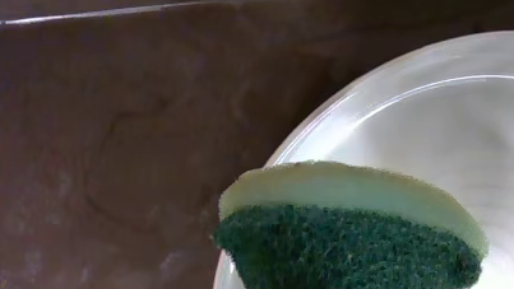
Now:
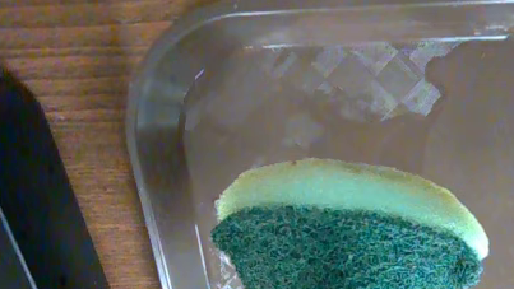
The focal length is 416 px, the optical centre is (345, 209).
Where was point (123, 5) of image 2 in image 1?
out of view
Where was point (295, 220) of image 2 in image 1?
moved
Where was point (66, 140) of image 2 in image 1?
out of view
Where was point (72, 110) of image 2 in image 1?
out of view
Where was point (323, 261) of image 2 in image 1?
moved
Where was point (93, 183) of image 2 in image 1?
out of view
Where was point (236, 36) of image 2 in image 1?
out of view
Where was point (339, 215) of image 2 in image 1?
moved
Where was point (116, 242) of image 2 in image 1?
out of view
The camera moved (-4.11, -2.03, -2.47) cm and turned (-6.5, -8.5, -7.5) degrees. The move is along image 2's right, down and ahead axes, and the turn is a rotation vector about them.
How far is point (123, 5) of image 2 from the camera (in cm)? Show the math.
Same point in image 1: out of view, so can't triangulate
Estimated depth ≈ 14.8 cm
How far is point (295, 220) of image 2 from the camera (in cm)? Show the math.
Same point in image 1: it moved, so can't triangulate
Estimated depth ≈ 7.3 cm
